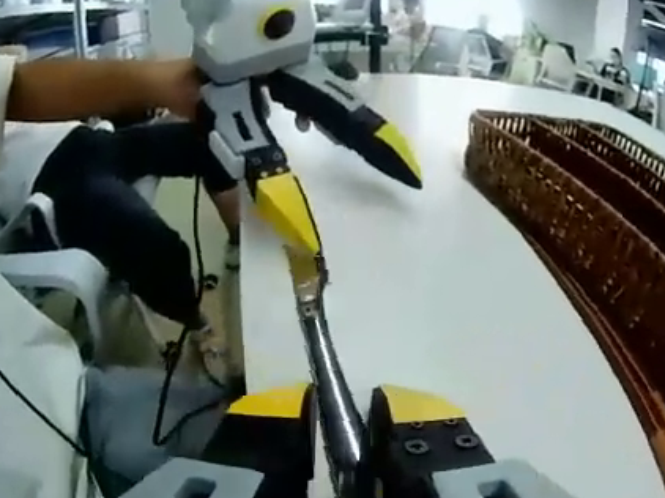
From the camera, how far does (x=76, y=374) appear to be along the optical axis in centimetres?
26.5

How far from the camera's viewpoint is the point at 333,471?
9.7cm

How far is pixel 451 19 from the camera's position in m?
3.192

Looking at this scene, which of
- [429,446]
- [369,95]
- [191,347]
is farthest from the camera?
[191,347]

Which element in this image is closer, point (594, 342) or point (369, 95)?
point (594, 342)

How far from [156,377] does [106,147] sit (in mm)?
688

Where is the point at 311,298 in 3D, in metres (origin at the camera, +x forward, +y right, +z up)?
(0.161, -0.010, -0.024)

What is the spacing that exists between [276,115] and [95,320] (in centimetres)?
39.0

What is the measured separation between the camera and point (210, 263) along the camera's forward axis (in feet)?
4.110

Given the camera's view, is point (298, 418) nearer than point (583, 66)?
Yes

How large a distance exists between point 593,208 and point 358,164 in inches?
7.56

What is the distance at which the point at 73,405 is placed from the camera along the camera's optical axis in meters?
0.228

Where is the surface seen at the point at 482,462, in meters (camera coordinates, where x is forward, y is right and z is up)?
(0.061, 0.035, -0.051)

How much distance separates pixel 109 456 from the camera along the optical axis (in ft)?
0.775

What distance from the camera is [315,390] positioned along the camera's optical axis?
118 mm

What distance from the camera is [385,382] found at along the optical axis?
0.418ft

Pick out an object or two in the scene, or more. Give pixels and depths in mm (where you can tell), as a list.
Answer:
- thin wooden strip [635,394]
- white chair [52,273]: 335 mm
- utensil [323,350]: 137 mm
- tray [571,224]: 167 mm

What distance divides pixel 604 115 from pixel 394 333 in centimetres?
89.9
